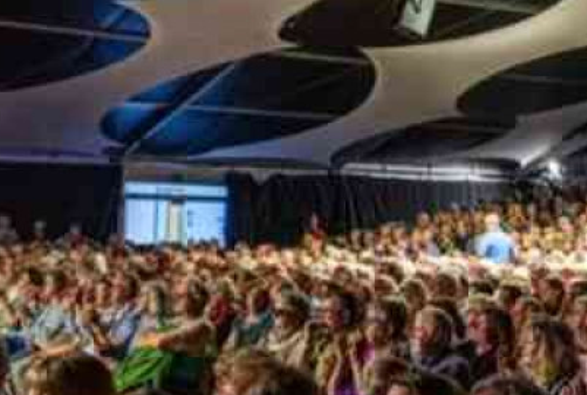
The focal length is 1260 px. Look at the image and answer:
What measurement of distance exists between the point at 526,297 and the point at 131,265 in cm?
466

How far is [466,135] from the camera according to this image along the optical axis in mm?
19541

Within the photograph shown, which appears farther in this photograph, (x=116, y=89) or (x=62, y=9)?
(x=116, y=89)

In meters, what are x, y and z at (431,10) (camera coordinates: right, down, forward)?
(1.41, -1.91, 12.83)

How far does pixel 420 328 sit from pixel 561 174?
15.8 meters

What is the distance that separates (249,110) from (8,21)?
4.78 metres

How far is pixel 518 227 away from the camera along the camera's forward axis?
16870 mm

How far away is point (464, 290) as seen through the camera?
8278mm

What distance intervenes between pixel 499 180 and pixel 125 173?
6.54 metres

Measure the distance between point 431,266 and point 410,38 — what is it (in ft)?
11.4

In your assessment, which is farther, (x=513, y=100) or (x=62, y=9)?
(x=513, y=100)

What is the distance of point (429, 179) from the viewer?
20880mm

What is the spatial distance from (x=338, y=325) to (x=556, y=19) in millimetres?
8701

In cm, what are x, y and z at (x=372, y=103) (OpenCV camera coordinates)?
(107, -128, 1703)

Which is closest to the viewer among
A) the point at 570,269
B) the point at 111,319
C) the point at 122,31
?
the point at 111,319

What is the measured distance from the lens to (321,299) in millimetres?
7039

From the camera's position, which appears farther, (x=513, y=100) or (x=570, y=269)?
(x=513, y=100)

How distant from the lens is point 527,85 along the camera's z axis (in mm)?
17152

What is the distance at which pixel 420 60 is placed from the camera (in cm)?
1528

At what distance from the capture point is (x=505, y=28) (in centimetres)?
1437

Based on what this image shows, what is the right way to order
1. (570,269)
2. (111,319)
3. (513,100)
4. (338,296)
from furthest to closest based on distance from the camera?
1. (513,100)
2. (570,269)
3. (111,319)
4. (338,296)

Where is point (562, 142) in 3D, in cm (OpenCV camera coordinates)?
(439, -89, 2035)

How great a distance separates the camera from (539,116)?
1883cm
